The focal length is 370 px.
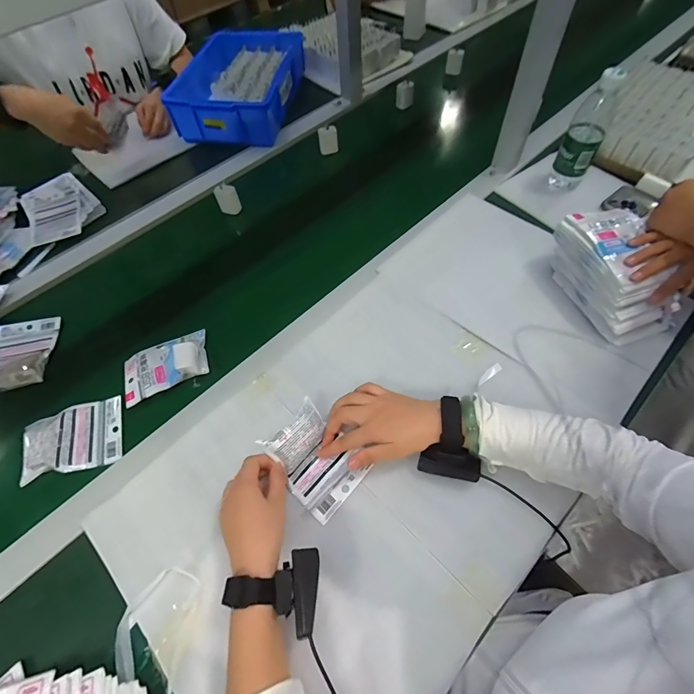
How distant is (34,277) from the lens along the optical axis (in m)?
0.681

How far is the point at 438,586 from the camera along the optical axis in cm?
40.1

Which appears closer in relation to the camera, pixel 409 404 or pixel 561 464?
pixel 561 464

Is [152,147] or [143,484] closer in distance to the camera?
[143,484]

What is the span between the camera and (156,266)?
78.6 cm

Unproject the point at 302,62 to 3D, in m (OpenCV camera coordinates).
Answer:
(-0.119, -0.752, 0.967)

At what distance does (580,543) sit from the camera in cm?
78.5

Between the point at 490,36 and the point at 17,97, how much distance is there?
3.841 ft

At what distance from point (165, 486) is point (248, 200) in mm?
597

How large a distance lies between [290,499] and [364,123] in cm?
91.3

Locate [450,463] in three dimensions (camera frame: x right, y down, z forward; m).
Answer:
(0.121, 0.136, 0.427)

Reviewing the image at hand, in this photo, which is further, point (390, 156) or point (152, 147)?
point (390, 156)

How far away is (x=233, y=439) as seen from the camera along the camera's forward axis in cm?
49.5

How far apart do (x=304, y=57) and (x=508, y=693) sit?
4.136 feet

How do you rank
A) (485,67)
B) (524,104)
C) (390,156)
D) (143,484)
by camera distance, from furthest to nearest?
(485,67) > (390,156) > (524,104) > (143,484)

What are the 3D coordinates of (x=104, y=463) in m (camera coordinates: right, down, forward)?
(-0.334, 0.161, 0.504)

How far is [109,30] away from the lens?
84.9 centimetres

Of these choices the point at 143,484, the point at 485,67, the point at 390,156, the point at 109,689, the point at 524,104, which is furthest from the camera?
the point at 485,67

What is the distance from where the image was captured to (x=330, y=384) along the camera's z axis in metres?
0.531

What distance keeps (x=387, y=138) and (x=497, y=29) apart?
466 millimetres

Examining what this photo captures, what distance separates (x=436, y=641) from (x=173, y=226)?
84.3 cm

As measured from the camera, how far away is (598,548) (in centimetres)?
76.9

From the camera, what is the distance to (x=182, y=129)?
842 millimetres
